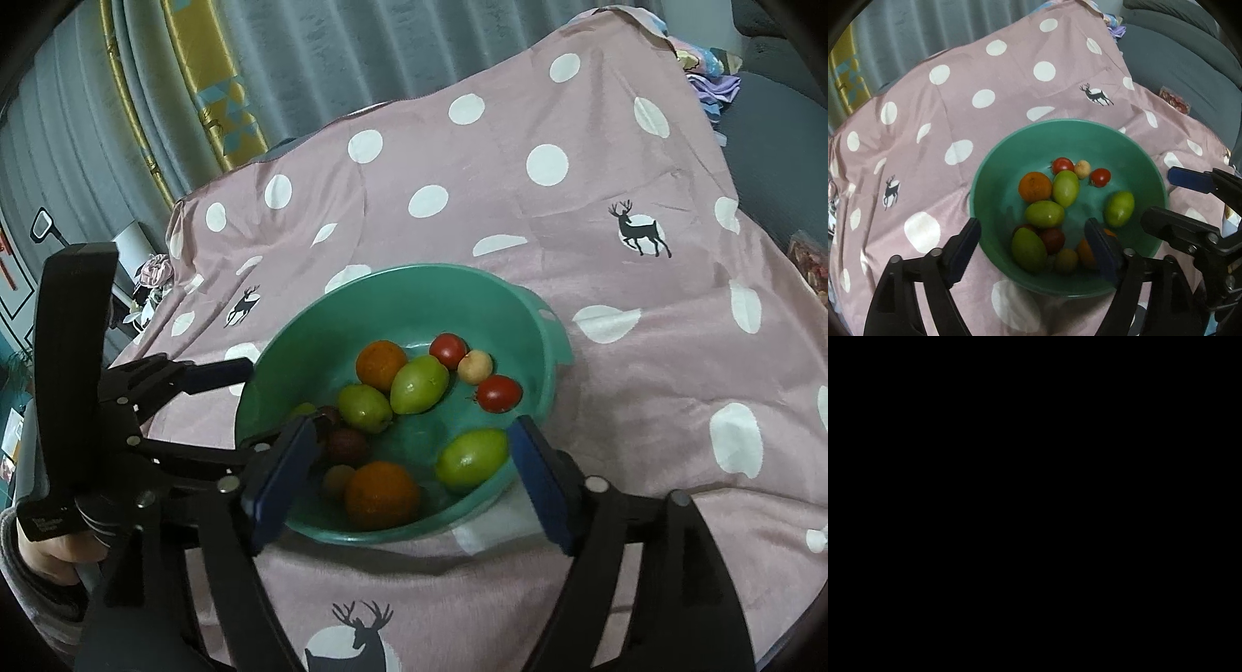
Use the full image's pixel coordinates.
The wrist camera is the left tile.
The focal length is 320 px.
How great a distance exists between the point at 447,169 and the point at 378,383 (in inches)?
15.92

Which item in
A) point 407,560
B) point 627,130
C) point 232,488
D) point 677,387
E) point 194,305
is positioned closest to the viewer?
point 232,488

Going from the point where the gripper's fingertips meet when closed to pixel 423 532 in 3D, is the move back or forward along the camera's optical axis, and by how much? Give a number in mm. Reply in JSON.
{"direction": "back", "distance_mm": 19}

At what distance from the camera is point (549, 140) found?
389 millimetres

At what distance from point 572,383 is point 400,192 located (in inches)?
17.09

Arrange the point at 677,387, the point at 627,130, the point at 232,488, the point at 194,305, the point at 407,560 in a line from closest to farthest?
1. the point at 232,488
2. the point at 407,560
3. the point at 677,387
4. the point at 627,130
5. the point at 194,305

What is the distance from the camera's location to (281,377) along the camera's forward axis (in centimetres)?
23.8

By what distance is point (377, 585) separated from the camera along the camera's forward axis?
0.420 ft

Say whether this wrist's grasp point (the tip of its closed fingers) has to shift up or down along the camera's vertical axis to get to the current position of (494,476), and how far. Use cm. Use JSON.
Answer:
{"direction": "down", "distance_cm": 2.0}

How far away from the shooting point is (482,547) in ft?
0.512

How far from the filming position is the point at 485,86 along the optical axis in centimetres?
42.3

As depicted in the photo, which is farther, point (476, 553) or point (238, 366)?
point (238, 366)

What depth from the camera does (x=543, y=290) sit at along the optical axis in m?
0.294

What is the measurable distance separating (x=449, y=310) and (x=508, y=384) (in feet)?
0.262

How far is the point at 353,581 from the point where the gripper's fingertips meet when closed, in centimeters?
10.1

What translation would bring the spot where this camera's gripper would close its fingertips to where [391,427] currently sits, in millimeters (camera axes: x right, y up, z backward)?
(-21, -32, -107)

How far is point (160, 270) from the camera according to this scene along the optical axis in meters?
0.681

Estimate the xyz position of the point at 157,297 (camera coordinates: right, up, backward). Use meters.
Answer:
(-0.736, 0.115, -0.675)

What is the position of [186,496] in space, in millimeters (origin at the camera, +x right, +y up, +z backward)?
(-83, -57, -82)

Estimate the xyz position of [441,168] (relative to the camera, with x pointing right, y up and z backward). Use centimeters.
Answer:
(4.3, 28.6, -48.1)

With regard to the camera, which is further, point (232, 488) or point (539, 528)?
point (539, 528)

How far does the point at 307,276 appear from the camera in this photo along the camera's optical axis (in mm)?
460

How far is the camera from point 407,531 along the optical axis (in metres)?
0.110

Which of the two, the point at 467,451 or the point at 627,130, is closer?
the point at 467,451

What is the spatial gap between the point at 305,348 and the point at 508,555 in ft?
0.707

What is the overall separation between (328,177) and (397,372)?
0.471m

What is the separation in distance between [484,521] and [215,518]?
159 millimetres
